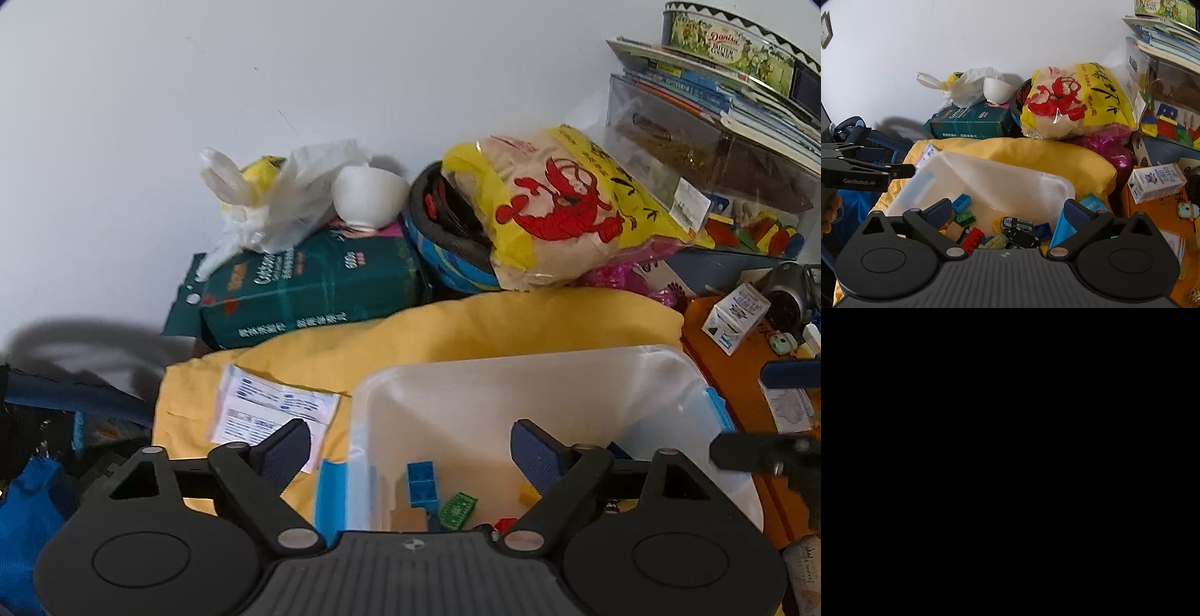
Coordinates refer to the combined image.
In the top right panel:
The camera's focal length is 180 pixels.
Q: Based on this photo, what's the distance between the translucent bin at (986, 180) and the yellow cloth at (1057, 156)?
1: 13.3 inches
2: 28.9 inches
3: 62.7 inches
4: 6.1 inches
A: 4
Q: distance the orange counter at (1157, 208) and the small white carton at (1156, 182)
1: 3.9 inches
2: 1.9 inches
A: 2
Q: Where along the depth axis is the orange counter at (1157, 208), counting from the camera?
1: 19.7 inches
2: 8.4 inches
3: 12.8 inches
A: 2
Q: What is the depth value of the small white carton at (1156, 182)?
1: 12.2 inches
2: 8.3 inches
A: 2
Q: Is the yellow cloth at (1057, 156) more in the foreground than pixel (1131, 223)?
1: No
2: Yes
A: 1
